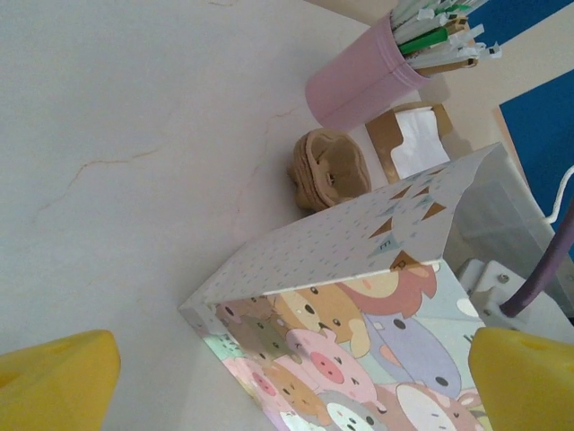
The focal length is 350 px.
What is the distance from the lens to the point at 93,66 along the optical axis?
1.122 ft

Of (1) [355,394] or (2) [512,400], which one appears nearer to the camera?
(2) [512,400]

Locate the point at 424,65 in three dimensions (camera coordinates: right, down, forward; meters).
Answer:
(0.164, -0.179, 0.419)

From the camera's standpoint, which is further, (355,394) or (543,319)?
(355,394)

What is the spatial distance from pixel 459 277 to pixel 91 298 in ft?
0.900

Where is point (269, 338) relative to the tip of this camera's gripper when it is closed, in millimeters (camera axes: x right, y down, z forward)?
(-14, 53, 158)

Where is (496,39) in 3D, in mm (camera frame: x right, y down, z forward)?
(427, -359, 712)

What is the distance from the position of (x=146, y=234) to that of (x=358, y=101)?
1.084ft

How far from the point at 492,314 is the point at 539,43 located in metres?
0.715

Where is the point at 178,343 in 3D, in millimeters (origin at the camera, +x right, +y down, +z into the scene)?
(-99, 116, 318)

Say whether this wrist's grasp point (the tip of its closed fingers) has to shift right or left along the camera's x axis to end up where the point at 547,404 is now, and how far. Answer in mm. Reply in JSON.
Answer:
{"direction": "right", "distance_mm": 49}

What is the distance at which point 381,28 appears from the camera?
1.417ft

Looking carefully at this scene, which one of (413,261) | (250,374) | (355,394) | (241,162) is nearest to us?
(413,261)

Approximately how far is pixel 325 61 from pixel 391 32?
188 mm

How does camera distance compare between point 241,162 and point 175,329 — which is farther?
point 241,162

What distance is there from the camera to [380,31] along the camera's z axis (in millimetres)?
432

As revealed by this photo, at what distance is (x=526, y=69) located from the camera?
0.680 meters

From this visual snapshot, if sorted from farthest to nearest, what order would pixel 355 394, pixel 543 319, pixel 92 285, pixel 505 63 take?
pixel 505 63 → pixel 92 285 → pixel 355 394 → pixel 543 319

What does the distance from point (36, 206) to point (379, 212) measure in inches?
10.48

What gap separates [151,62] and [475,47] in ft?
1.181

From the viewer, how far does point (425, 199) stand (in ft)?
0.613

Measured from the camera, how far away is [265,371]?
0.945ft

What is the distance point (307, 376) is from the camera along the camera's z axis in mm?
247

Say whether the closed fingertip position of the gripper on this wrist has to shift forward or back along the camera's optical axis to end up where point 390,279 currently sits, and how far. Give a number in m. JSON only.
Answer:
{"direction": "forward", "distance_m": 0.061}

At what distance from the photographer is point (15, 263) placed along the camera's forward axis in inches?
10.30

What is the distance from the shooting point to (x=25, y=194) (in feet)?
0.911

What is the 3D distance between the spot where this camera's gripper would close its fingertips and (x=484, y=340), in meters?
0.048
